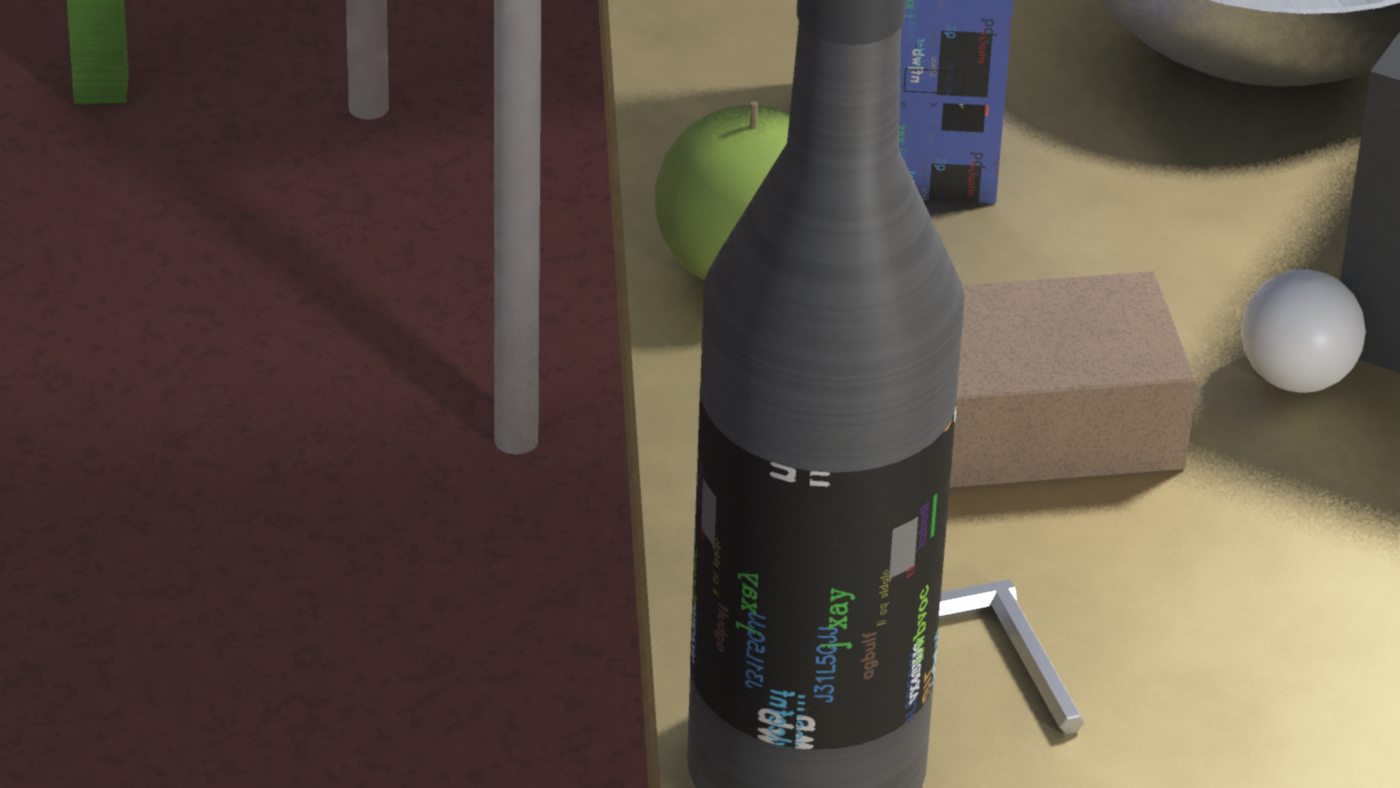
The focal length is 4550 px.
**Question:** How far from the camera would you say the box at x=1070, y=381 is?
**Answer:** 5.0 feet

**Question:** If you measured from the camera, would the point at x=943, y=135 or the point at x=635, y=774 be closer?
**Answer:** the point at x=943, y=135

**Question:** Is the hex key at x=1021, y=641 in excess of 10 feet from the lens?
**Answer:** no

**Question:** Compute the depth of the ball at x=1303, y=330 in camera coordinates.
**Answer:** 5.1 feet

